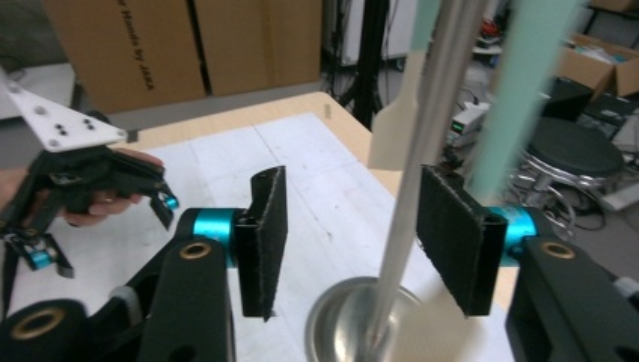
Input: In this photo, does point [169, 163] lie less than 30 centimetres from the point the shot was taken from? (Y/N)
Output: N
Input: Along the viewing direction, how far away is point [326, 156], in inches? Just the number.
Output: 23.7
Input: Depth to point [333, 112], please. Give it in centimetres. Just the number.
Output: 75.3
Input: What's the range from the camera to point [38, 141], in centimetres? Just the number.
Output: 169.1
